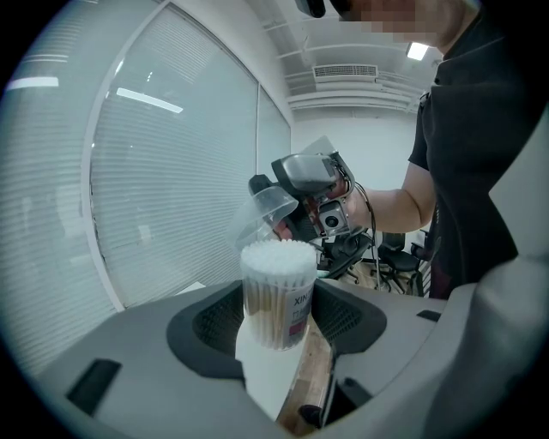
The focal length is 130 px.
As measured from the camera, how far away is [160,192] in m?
0.434

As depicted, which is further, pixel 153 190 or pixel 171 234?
pixel 171 234

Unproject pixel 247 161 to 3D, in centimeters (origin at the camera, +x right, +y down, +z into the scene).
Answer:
(-20.4, -44.3, 94.9)

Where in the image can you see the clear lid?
[268,208]

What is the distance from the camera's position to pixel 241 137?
84.5cm

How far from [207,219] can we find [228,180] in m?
0.288

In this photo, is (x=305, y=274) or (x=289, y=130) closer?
(x=305, y=274)

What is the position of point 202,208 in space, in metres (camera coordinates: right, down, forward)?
(-0.383, -0.052, 0.640)

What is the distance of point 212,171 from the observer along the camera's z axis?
0.672 m

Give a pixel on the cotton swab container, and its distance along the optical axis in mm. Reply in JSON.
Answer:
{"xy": [277, 291], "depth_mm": 68}

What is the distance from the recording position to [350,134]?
1.696 metres

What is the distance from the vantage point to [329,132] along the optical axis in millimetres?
1791

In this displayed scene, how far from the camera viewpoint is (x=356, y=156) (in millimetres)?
1715

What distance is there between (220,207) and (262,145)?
2.479 feet

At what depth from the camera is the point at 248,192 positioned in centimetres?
100.2

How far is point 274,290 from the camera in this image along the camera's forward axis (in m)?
0.068

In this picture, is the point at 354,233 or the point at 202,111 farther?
the point at 354,233

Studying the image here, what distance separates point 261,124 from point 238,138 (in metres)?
0.403

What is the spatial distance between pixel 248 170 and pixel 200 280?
2.748ft
